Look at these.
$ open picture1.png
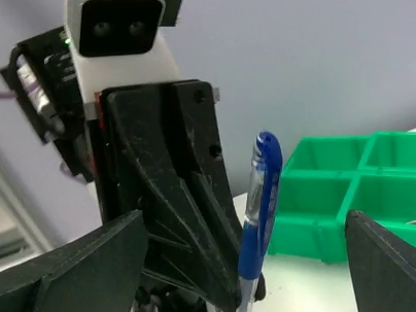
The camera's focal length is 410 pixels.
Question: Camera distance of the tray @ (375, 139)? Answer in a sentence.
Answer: The tray @ (375, 139) lies at roughly 65 cm from the camera.

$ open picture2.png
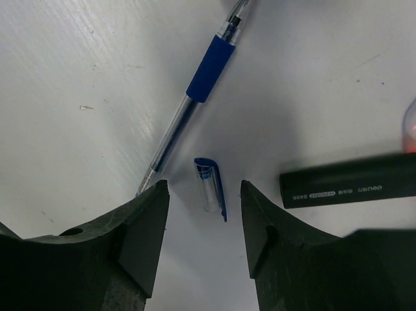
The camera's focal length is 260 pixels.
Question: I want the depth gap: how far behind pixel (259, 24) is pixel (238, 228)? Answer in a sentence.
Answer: Pixel (238, 228) sits deeper in the scene than pixel (259, 24), by 6 cm.

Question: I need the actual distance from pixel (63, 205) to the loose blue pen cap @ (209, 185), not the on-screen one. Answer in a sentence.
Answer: Pixel (63, 205) and the loose blue pen cap @ (209, 185) sit about 10 cm from each other.

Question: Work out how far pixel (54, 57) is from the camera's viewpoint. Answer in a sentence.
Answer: The distance between the camera and pixel (54, 57) comes out to 12 cm.

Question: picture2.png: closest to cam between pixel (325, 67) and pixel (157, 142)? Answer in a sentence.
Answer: Pixel (325, 67) and pixel (157, 142) differ in depth, and the closer of them is pixel (325, 67).

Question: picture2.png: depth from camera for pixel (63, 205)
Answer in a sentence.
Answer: Looking through the camera, pixel (63, 205) is about 16 cm away.

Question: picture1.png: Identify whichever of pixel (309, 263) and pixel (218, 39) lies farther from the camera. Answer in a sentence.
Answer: In terms of distance to the camera, between pixel (309, 263) and pixel (218, 39) the larger belongs to pixel (218, 39).

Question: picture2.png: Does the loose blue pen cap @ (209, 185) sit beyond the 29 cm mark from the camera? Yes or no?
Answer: no

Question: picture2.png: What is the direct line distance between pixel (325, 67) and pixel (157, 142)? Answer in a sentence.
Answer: The real-world distance between pixel (325, 67) and pixel (157, 142) is approximately 9 cm.

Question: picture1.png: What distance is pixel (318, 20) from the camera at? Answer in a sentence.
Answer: Pixel (318, 20) sits 73 cm from the camera.

